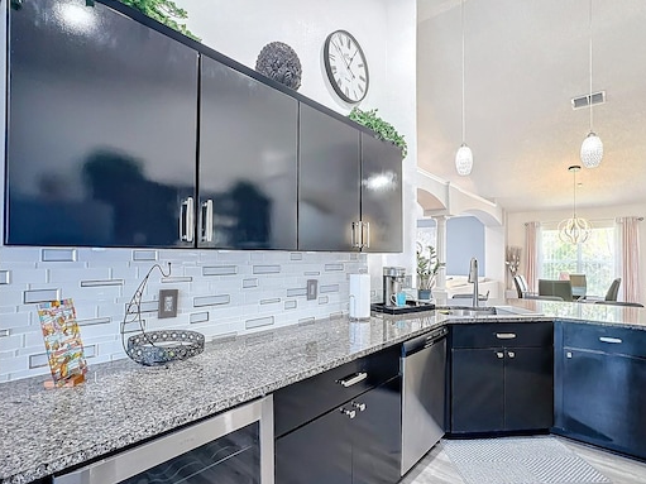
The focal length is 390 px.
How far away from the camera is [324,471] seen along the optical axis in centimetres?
150

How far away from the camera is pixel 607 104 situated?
5.29m

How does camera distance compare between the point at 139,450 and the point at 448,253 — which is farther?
the point at 448,253

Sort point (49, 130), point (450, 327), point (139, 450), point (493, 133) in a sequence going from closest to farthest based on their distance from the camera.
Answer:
point (139, 450) → point (49, 130) → point (450, 327) → point (493, 133)

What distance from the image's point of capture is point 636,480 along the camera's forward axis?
86.4 inches

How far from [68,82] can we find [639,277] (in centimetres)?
1050

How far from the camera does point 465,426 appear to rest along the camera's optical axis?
2.66m

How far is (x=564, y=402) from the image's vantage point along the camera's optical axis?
8.77 ft

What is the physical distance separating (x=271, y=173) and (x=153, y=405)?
1.05 meters

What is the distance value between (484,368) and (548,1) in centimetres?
357

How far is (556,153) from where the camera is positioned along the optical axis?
6.56m

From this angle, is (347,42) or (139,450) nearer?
(139,450)

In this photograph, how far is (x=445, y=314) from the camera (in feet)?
9.54

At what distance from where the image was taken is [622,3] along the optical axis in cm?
380

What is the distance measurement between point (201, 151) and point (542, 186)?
810 centimetres

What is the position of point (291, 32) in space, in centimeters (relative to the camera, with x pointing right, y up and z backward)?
(-20, 131, -255)

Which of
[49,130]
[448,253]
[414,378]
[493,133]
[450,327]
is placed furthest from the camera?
[448,253]

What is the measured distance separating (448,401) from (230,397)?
2002 millimetres

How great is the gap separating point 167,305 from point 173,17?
1266mm

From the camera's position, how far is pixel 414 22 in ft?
11.2

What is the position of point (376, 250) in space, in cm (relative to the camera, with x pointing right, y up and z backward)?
(34, -6, -248)

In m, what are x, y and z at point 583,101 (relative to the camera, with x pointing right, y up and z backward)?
(3.43, 1.84, -5.24)

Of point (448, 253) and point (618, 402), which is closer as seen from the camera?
point (618, 402)
